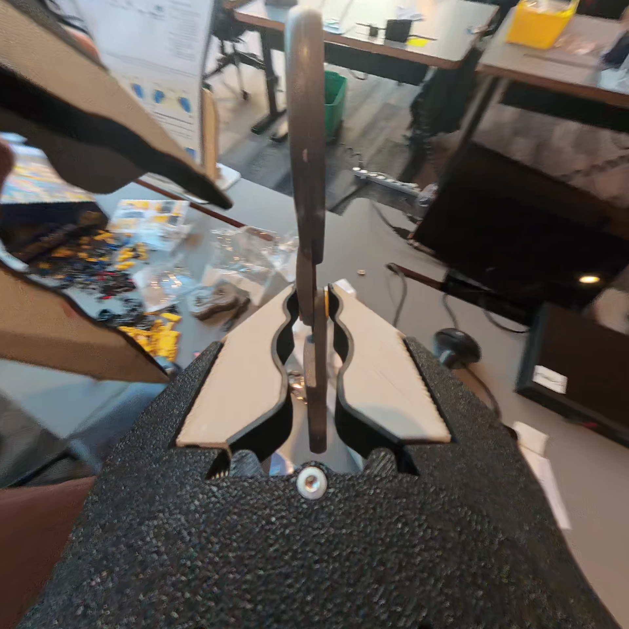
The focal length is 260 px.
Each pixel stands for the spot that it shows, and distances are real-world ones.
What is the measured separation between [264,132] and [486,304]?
7.437 ft

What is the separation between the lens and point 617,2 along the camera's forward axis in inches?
73.43

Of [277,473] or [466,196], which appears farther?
[466,196]

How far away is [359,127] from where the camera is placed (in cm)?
214.7

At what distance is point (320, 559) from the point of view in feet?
0.138

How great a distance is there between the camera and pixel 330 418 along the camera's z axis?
0.428 m

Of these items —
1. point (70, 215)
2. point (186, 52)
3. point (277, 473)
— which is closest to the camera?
point (277, 473)

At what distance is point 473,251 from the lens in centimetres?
54.0

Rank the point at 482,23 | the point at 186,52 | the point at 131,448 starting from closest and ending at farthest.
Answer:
the point at 131,448 → the point at 186,52 → the point at 482,23

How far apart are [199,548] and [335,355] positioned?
16.31 inches

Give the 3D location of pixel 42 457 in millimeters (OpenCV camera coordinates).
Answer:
(-1089, 571, 1056)

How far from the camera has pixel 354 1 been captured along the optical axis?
1.461 m

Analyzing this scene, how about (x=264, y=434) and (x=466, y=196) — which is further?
(x=466, y=196)

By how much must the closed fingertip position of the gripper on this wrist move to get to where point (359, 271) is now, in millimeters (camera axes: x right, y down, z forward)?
(97, -78, 407)

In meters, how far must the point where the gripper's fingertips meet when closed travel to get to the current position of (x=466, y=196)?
0.524

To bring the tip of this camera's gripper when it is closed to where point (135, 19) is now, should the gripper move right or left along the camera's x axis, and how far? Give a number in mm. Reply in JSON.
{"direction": "left", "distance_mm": 384}

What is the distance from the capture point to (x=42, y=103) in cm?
9.0

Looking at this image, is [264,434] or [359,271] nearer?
[264,434]

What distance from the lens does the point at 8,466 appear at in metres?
1.040

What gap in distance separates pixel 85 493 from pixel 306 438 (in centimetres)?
28.7

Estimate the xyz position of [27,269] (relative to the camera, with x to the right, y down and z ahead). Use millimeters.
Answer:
(-709, -112, 651)

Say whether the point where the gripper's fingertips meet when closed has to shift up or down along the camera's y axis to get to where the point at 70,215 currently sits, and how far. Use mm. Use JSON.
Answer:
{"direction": "up", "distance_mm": 234}

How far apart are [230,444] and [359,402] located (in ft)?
0.114

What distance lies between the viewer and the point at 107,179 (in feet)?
0.431

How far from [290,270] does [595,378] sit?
59.6 cm

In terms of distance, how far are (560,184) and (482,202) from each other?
0.398 feet

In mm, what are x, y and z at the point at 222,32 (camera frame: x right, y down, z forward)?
(-666, -2047, 1919)
